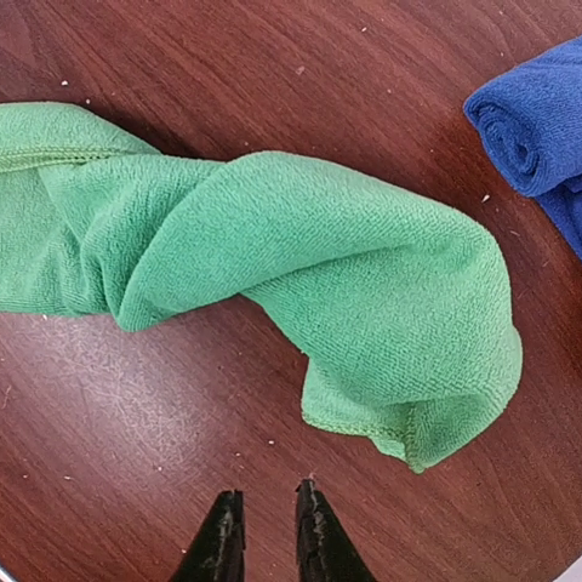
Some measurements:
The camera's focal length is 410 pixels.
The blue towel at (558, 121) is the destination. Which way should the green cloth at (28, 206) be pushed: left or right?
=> Right
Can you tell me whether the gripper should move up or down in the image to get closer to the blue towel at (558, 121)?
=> Up
